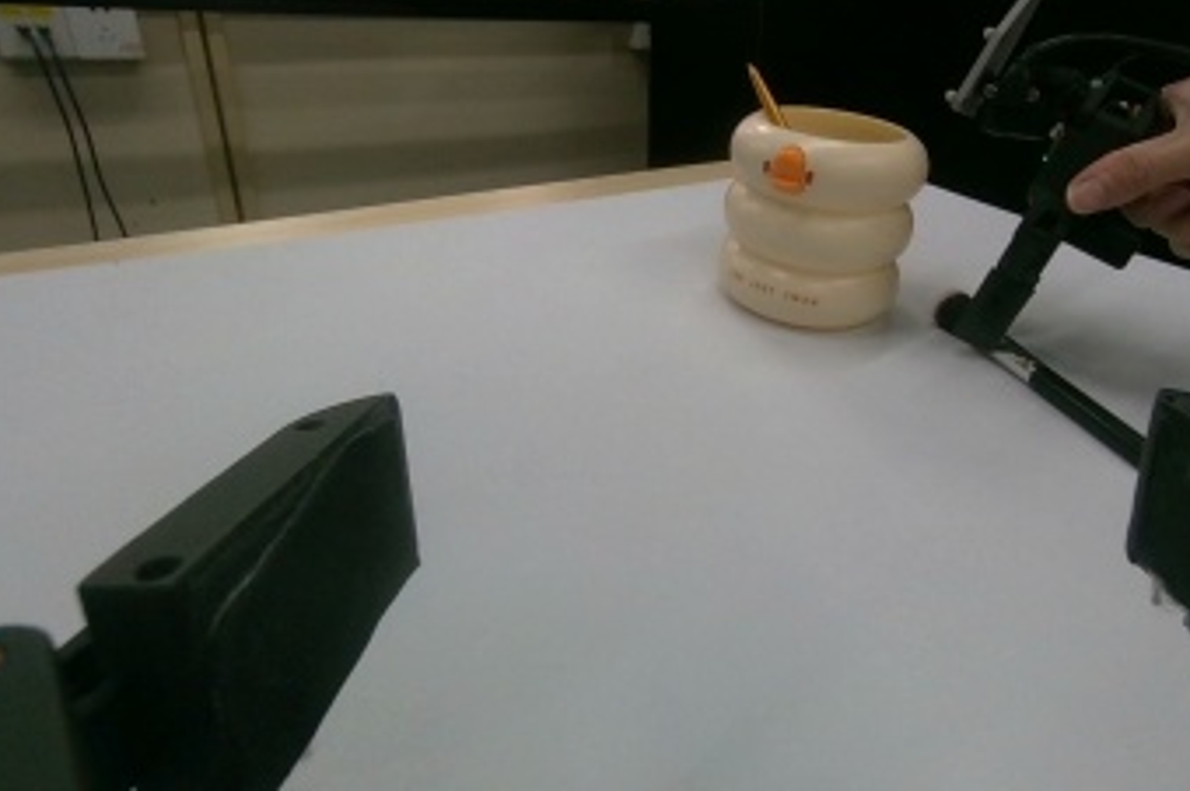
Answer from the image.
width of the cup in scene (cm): 9.6
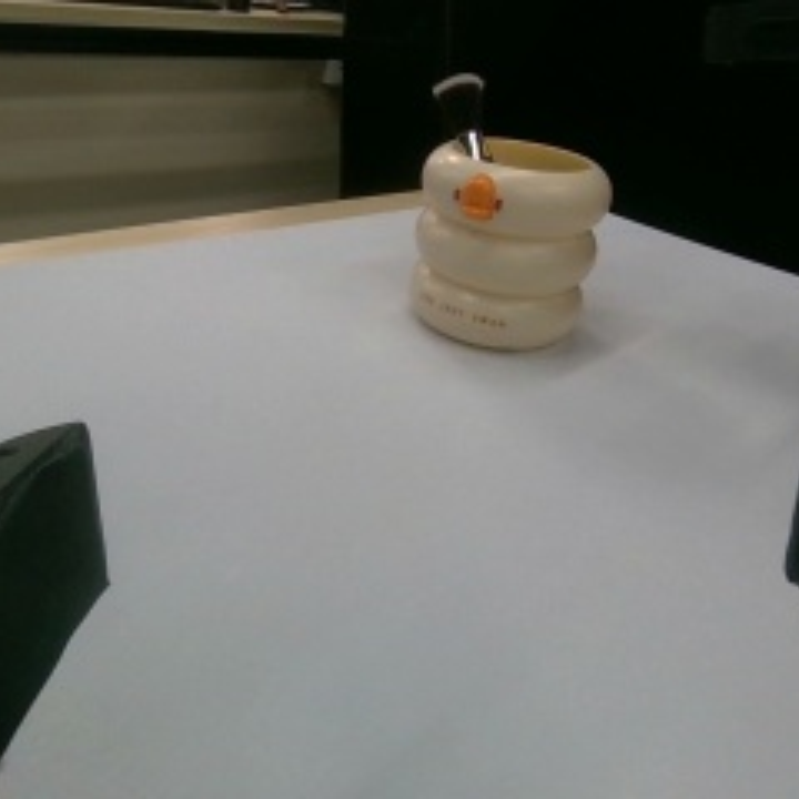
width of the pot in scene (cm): 10.0
